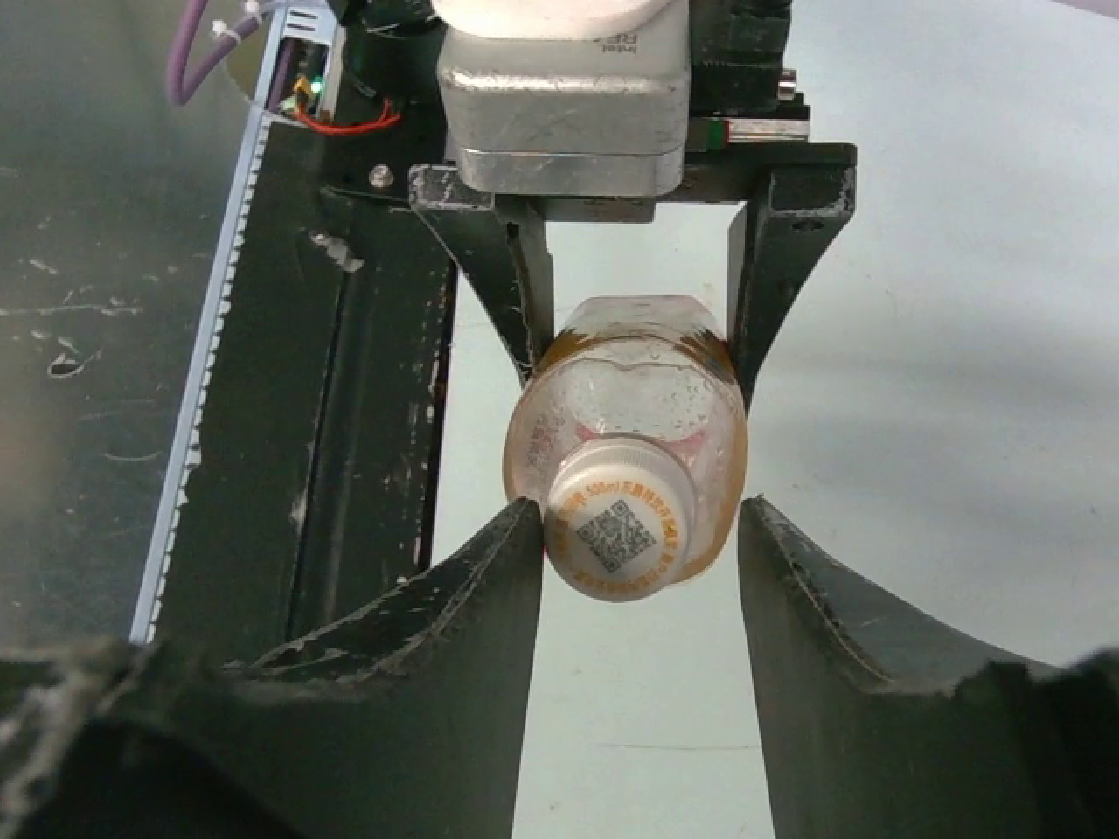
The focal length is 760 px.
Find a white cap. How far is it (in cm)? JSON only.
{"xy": [623, 497], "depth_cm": 14.6}
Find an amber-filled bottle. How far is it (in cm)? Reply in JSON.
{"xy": [628, 441], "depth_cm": 15.3}
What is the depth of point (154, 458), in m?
0.382
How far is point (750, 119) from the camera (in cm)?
18.0
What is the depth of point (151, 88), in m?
0.449
